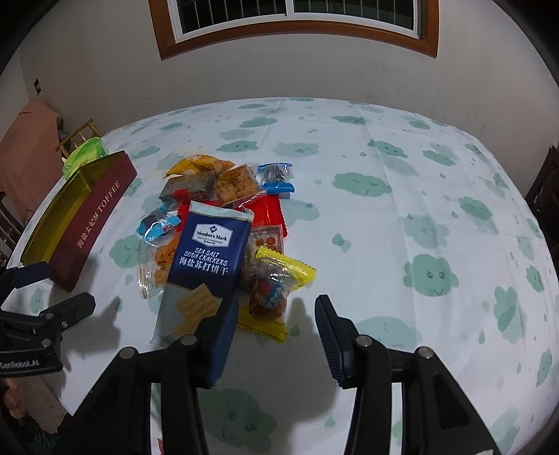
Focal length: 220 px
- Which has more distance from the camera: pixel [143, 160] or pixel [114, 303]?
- pixel [143, 160]
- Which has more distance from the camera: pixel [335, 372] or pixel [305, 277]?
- pixel [305, 277]
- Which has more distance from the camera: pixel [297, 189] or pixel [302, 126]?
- pixel [302, 126]
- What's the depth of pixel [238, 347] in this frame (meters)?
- 0.142 m
